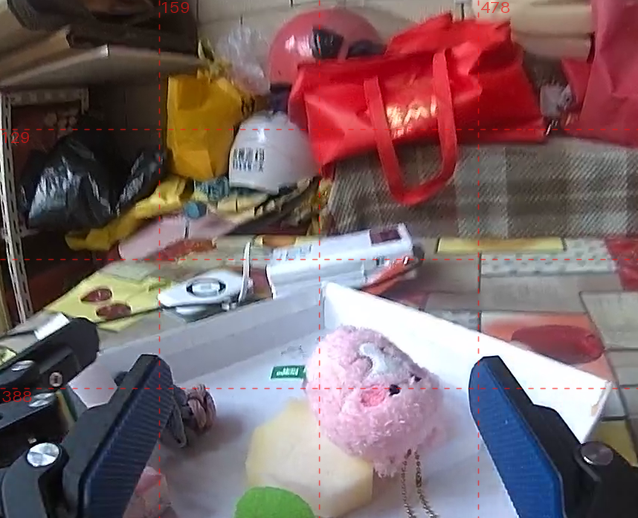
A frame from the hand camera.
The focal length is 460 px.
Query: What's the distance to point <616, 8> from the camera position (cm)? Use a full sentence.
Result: Point <616, 8> is at a depth of 50.6 cm.
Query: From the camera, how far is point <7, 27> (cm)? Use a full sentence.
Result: From the lens, point <7, 27> is about 59.6 cm away.
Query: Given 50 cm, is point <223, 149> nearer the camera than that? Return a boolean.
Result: false
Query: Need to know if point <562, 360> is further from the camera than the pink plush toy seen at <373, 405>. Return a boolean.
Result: true
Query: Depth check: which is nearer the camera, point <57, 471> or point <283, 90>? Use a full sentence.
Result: Between point <57, 471> and point <283, 90>, the one that comes first in depth is point <57, 471>.
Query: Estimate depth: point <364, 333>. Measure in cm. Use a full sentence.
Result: The estimated depth of point <364, 333> from the camera is 22.4 cm.
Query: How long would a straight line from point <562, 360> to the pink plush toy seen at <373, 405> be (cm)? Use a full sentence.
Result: The actual distance between point <562, 360> and the pink plush toy seen at <373, 405> is close to 19.3 cm.
